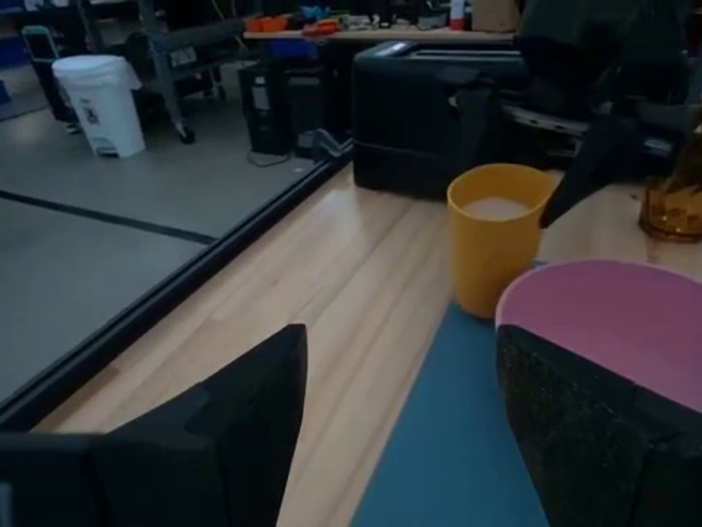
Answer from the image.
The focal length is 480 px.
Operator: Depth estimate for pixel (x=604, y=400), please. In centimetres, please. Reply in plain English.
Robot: Measured from the camera, pixel (x=604, y=400) is 6.8 centimetres away.
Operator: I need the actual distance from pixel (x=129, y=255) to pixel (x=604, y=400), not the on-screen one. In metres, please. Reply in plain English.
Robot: Measured in 3D, the distance from pixel (x=129, y=255) to pixel (x=604, y=400) is 2.373 metres.
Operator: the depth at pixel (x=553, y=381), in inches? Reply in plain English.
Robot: In camera coordinates, pixel (x=553, y=381) has a depth of 3.1 inches.
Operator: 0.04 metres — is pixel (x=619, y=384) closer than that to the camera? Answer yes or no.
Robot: no
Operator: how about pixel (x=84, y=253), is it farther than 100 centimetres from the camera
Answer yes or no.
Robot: yes
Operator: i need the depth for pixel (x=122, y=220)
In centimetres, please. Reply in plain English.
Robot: The distance from the camera to pixel (x=122, y=220) is 249.9 centimetres.
